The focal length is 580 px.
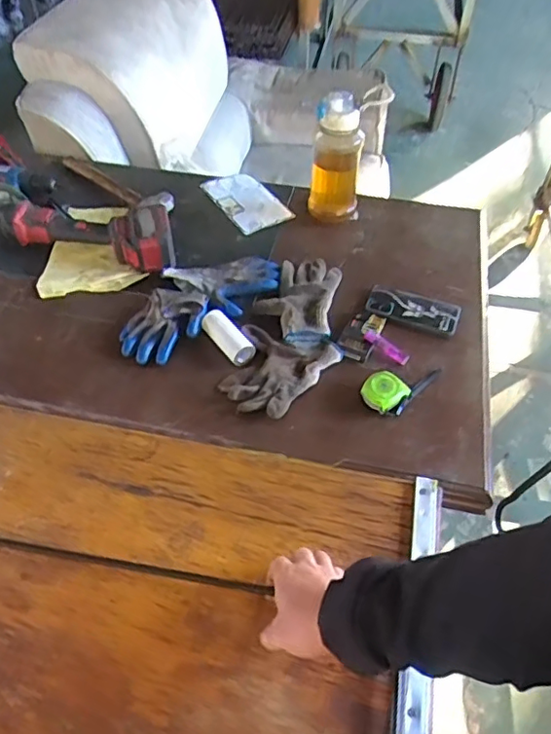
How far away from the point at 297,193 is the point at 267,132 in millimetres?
1046

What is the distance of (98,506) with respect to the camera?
2.539 ft

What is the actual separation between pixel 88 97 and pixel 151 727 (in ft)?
4.415

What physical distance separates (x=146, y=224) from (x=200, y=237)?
0.838 ft

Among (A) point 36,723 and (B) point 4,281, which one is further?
(B) point 4,281

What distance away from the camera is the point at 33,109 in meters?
1.333

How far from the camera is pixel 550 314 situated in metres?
2.149

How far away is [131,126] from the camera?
1452 mm

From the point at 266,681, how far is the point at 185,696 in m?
0.089

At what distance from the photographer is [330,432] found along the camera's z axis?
84.2cm

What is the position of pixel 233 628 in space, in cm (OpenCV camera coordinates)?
(-4.9, 30.5, 67.5)

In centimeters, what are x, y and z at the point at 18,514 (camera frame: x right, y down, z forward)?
(-33.9, 19.5, 76.5)

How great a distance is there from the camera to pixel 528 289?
2.190m

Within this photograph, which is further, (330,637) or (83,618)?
(83,618)

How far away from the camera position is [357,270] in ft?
3.459

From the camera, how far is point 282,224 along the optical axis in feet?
3.874

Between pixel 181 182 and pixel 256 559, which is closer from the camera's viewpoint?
pixel 256 559

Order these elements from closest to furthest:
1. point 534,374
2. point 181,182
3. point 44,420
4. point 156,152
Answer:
1. point 44,420
2. point 181,182
3. point 156,152
4. point 534,374

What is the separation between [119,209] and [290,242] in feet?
1.197

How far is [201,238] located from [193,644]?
0.863m

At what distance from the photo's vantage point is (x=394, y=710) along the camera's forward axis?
62.4 cm

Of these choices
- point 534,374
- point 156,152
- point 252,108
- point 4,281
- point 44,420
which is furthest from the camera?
point 252,108

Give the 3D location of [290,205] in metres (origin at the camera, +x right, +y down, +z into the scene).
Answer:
(0.031, -0.335, 1.203)
